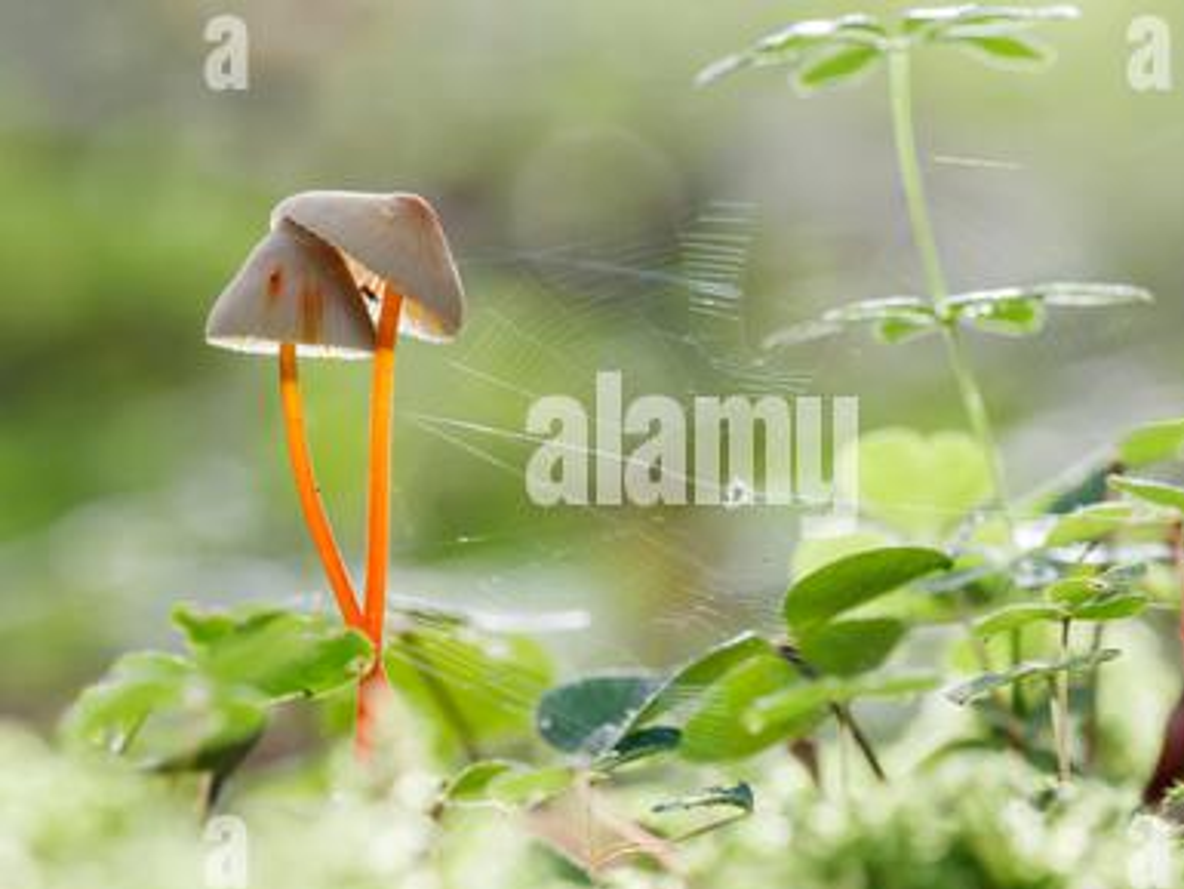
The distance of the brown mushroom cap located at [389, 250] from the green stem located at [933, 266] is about 7.7 cm.
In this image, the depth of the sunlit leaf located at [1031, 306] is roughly 28.4 cm.
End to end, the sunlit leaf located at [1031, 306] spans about 2.4 cm.
